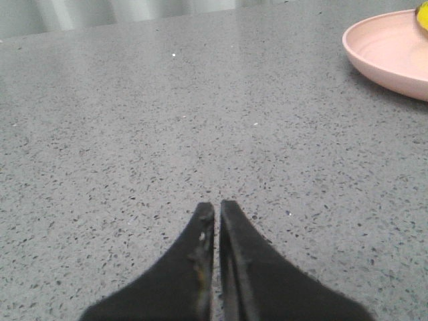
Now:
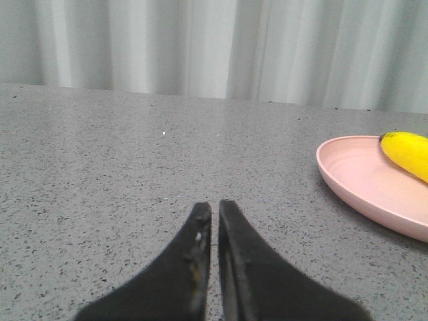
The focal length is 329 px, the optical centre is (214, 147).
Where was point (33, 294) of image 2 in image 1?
[66, 220]
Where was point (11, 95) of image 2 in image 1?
[15, 48]
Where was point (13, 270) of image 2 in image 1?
[44, 202]
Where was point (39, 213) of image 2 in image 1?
[60, 149]
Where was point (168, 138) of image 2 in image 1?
[179, 59]
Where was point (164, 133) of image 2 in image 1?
[174, 55]
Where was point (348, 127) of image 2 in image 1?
[377, 10]
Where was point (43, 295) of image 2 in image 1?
[76, 219]
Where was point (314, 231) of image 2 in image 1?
[347, 120]
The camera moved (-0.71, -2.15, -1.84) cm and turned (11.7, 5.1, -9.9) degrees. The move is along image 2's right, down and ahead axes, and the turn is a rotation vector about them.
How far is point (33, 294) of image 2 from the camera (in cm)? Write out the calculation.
Match in image 1: (66, 220)
Lens distortion: small
With the camera's turn undone = (66, 220) rotated by (-11.7, -5.1, 9.9) degrees = (0, 267)
Shift in x = 0 - 33 = -33 px
Pixels from centre = 0 - 214 = -214 px
Depth = (focal length * move right - pixels from centre * move ahead) / shift = (329 * (-0.71) - (-214) * (-1.84)) / (-33) = (-233.59 - 393.76) / (-33) = -627.35 / (-33) = 19.0 cm
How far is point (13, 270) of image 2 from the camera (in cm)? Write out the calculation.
Match in image 1: (44, 202)
Lens distortion: small
With the camera's turn undone = (44, 202) rotated by (-11.7, -5.1, 9.9) degrees = (-19, 242)
Shift in x = -19 - 13 = -32 px
Pixels from centre = -19 - 214 = -233 px
Depth = (focal length * move right - pixels from centre * move ahead) / shift = (329 * (-0.71) - (-233) * (-1.84)) / (-32) = (-233.59 - 428.72) / (-32) = -662.31 / (-32) = 20.7 cm
